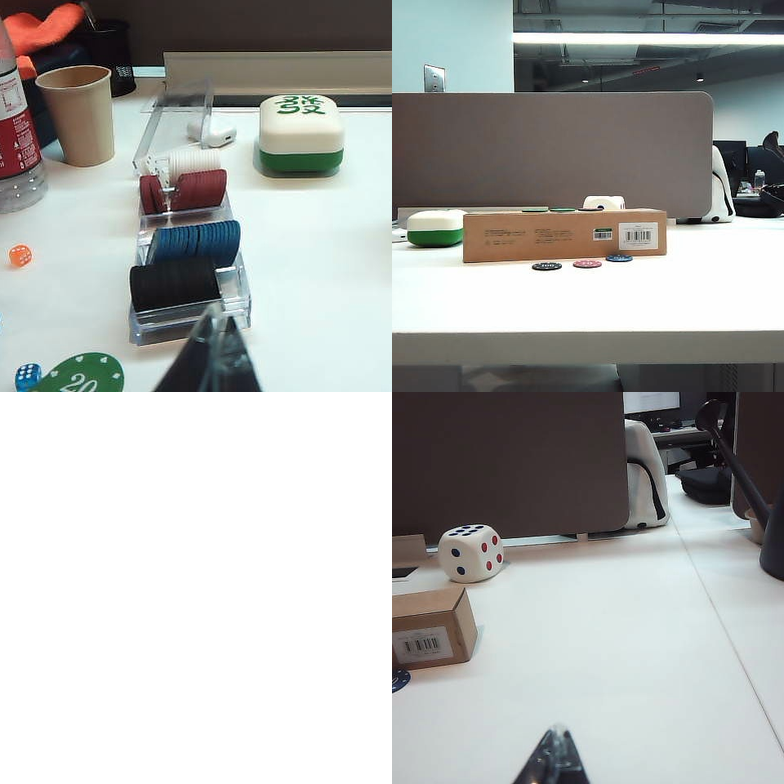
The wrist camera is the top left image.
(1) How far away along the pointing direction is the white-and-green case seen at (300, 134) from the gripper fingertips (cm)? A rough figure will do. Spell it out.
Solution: Thirty-three centimetres
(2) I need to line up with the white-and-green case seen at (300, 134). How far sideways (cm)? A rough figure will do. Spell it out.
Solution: Right by four centimetres
